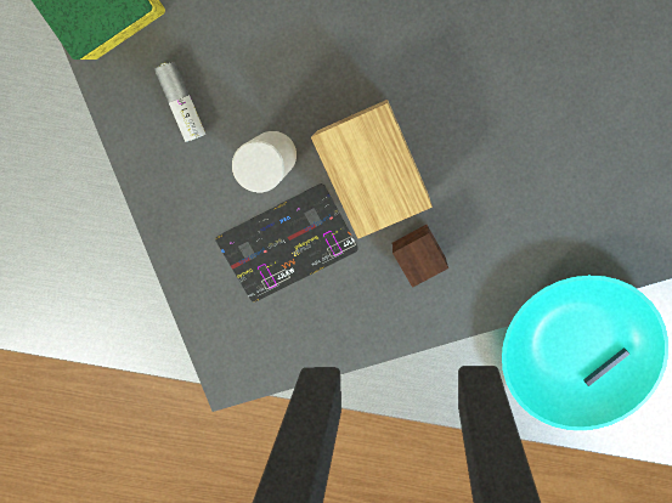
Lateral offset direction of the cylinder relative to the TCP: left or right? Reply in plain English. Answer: Left!
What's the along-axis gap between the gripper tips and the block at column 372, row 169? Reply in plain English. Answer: The block at column 372, row 169 is 29 cm ahead.
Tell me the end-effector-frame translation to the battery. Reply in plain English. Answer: Looks like 14 cm left, 5 cm up and 31 cm forward.
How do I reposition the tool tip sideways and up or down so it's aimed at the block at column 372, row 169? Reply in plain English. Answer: Shift it 2 cm left and 1 cm up.
